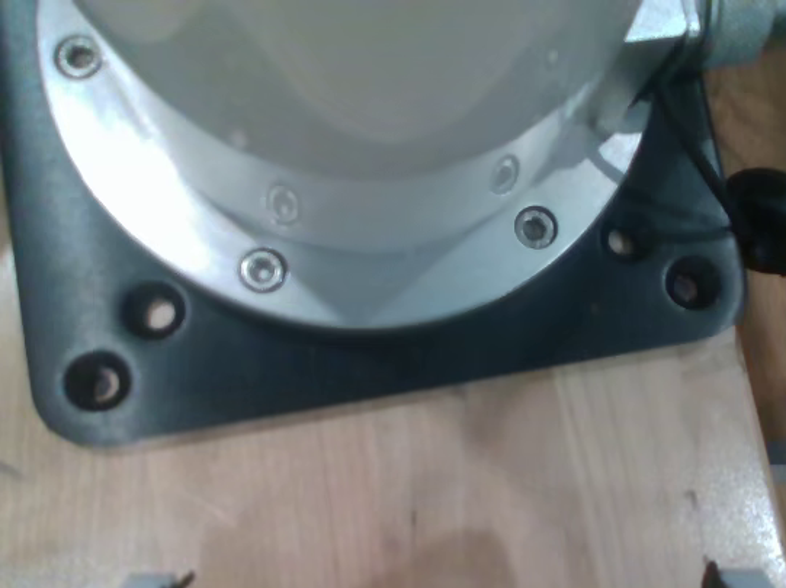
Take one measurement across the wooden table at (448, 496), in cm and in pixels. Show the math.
Actual span ≈ 15.9 cm
Endpoints: (12, 465), (777, 520)
Span in the image = √((777 - 12)² + (520 - 465)²) = 767 px
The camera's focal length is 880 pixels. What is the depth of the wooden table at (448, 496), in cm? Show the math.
Distance = focal length × actual span / span in the image = 880 × 15.9 / 767 = 18.2 cm
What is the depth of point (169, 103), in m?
0.094
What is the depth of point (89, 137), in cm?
17.0
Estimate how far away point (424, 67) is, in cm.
7.8
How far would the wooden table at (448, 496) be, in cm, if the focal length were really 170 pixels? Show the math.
Distance = focal length × actual span / span in the image = 170 × 15.9 / 767 = 3.5 cm
